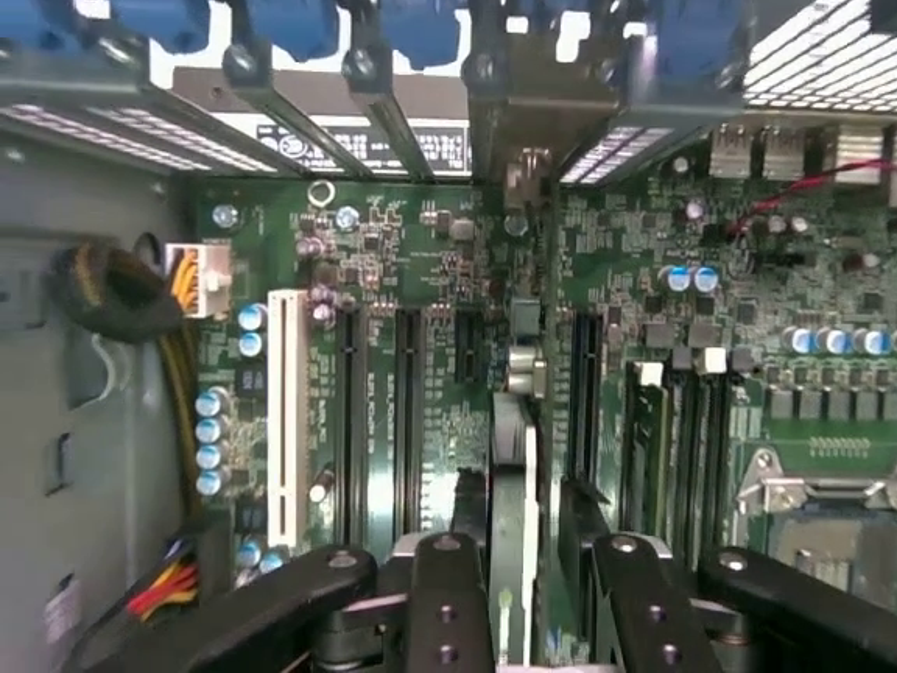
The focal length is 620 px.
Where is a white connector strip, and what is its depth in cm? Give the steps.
Pixel: (285, 306)
Endpoints: (287, 290), (287, 546)
Size in the image = 546 - 290 = 256 px
Actual size ≈ 8.6 cm
Depth = focal length * actual size / size in the image = 620 * 8.6 / 256 = 20.8 cm
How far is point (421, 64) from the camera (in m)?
0.101
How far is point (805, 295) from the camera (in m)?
0.218
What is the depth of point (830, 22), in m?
0.113
